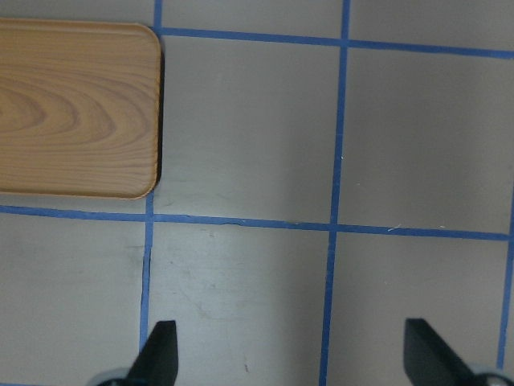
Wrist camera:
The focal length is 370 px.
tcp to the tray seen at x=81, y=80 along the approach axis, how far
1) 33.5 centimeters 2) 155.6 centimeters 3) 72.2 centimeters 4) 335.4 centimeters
1)
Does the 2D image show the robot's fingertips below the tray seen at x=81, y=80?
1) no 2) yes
2)
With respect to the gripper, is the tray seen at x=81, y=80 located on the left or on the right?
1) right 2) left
2)
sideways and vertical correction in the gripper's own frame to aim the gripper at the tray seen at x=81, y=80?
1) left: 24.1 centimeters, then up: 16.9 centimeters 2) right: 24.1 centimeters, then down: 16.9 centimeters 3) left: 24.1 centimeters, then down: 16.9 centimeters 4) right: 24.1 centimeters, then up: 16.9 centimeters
1)
